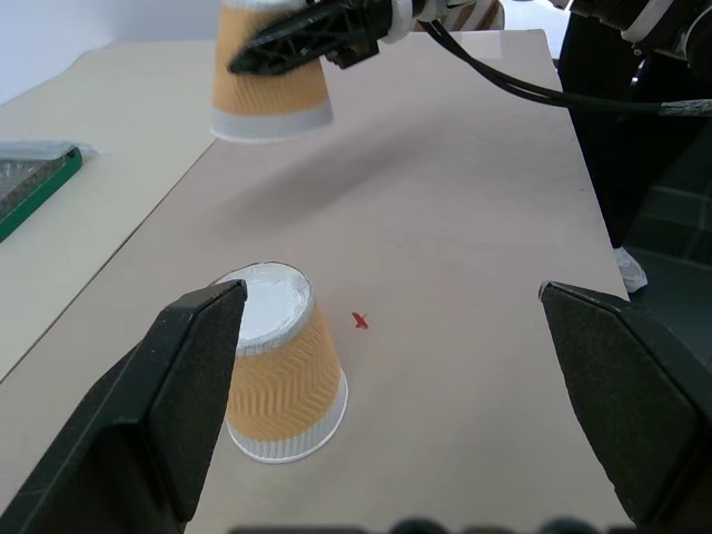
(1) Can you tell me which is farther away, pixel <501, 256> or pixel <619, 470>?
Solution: pixel <501, 256>
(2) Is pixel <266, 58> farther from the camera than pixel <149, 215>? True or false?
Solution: false
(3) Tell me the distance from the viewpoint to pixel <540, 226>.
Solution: 0.340 meters
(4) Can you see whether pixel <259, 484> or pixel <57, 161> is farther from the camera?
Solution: pixel <57, 161>
